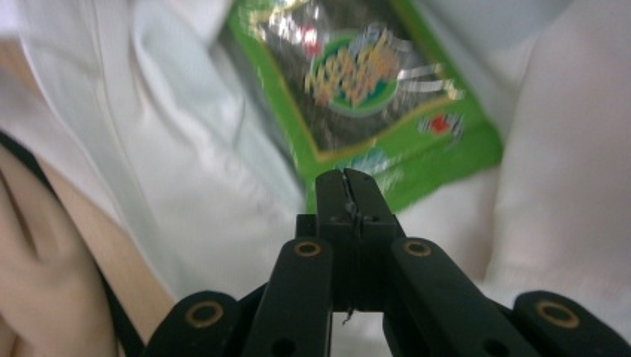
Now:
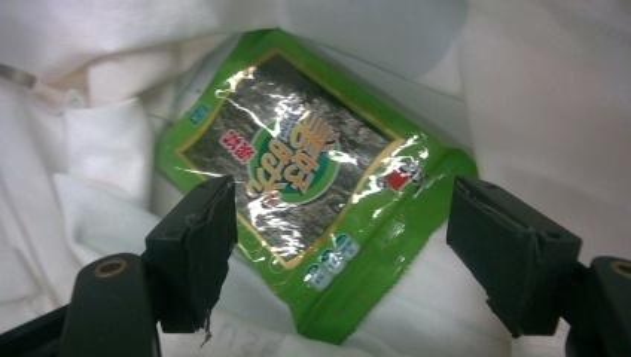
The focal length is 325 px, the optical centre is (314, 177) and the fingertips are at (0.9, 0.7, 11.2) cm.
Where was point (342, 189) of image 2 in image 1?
[388, 117]
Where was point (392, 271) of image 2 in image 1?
[400, 200]
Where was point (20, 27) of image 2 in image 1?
out of view
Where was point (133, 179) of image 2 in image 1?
[206, 23]
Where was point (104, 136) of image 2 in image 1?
out of view
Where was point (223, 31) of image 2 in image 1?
out of view
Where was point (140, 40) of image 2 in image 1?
out of view
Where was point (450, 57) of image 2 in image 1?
[526, 44]
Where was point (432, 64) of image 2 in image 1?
[507, 45]
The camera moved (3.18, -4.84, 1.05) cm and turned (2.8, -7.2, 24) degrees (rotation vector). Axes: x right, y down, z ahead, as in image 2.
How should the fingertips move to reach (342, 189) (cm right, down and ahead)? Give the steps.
Same point in image 1: (388, 117)
Lens distortion: small
With the camera's turn undone = (388, 117) rotated by (-2.8, 7.2, -24) degrees = (402, 97)
Disparity in y = 97 − 189 = -92 px
Pixels from centre = 97 − 177 = -80 px
Depth = (focal length × move down − pixels from centre × move ahead) ÷ disparity = (325 × (-4.84) − (-80) × 1.05) ÷ (-92) = (-1573 − (-84)) ÷ (-92) = -1489 ÷ (-92) = 16.2 cm
Right of the camera = (x − centre x) × depth ÷ focal length = (342 − 314) × 16.2 ÷ 325 = 1.4 cm
Down from the camera = (y − centre y) × depth ÷ focal length = (189 − 177) × 16.2 ÷ 325 = 0.6 cm
From the fingertips = (right, down, depth) − fingertips = (1.4, 0.6, 16.2) − (0.9, 0.7, 11.2) = (0.5, -0.1, 5.0) cm
If I closed now, would that point be between the fingertips? no
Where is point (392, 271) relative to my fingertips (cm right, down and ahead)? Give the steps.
Same point in image 1: (400, 200)
Lens distortion: small
With the camera's turn undone = (400, 200) rotated by (-2.8, 7.2, -24) degrees = (450, 169)
Disparity in y = 169 − 271 = -102 px
Pixels from centre = 169 − 177 = -8 px
Depth = (focal length × move down − pixels from centre × move ahead) ÷ disparity = (325 × (-4.84) − (-8) × 1.05) ÷ (-102) = (-1573 − (-8.4)) ÷ (-102) = -1564.6 ÷ (-102) = 15.3 cm
Right of the camera = (x − centre x) × depth ÷ focal length = (392 − 314) × 15.3 ÷ 325 = 3.7 cm
Down from the camera = (y − centre y) × depth ÷ focal length = (271 − 177) × 15.3 ÷ 325 = 4.4 cm
From the fingertips = (right, down, depth) − fingertips = (3.7, 4.4, 15.3) − (0.9, 0.7, 11.2) = (2.8, 3.7, 4.1) cm
If I closed now, would that point be between the fingertips? no
